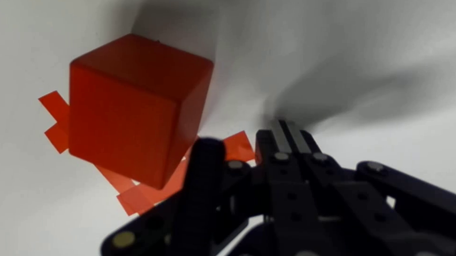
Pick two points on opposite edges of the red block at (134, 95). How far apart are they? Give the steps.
Real span ≈ 6.7 cm
Edges: (108, 169), (154, 41)
Span in pixels = √((154 - 108)² + (169 - 41)²) = 136 px
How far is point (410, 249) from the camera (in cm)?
7.2
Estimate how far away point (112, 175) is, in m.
0.226
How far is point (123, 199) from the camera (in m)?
0.233
